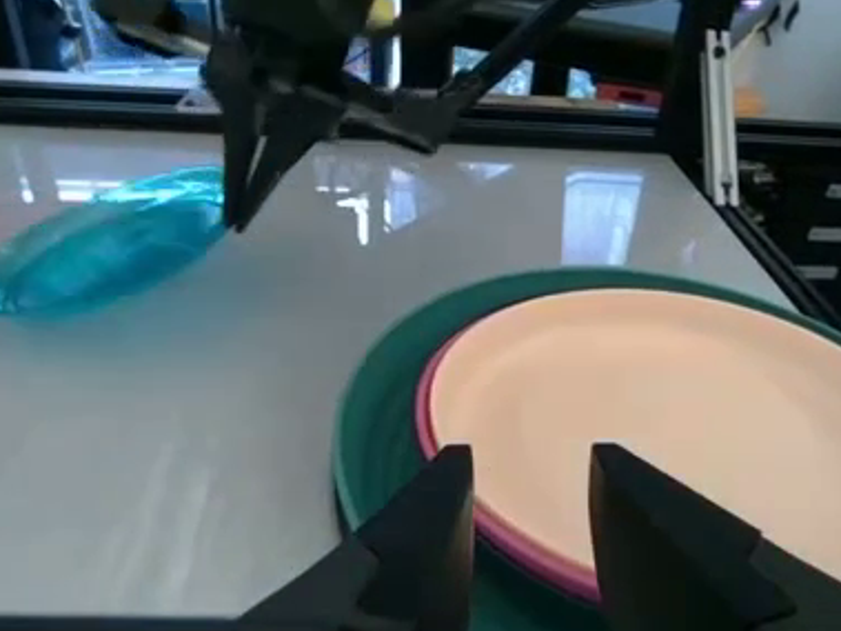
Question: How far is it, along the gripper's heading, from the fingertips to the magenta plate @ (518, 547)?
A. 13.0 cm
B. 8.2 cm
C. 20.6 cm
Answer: B. 8.2 cm

